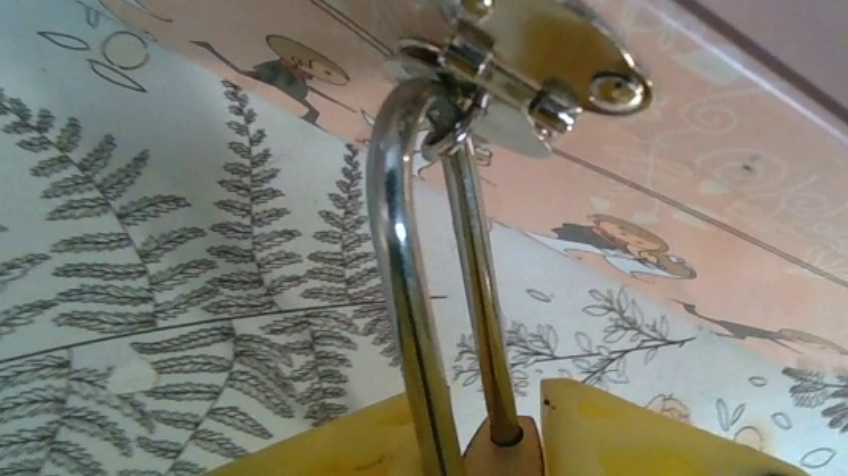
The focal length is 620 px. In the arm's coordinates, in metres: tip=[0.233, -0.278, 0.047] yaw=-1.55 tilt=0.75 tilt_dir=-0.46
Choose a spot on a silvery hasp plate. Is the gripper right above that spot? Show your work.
Silvery hasp plate: at (528, 59)
Going straight down, the gripper lands at: (496, 414)
Offset right in the picture: about -0.013 m, ignoring height (the point only appears right of the landing spot because of the viewpoint)
Offset up in the picture: about 0.040 m
Picture right, in the arm's axes = (cos(yaw), sin(yaw)) = (cos(-1.55), sin(-1.55)) = (0.021, -1.000)
Picture up, in the arm's axes = (-sin(yaw), cos(yaw)) = (1.000, 0.021)
Move = offset right * picture right + offset up * picture up = -0.013 * (0.021, -1.000) + 0.040 * (1.000, 0.021) = (0.040, 0.014) m
Target = tip + move = (0.233, -0.278) + (0.040, 0.014) = (0.273, -0.264) m
Distance to move = sqrt(0.040^2 + 0.014^2) = 0.042 m
Lined up (within 0.02 m)? 0.042 >= 0.02, so no
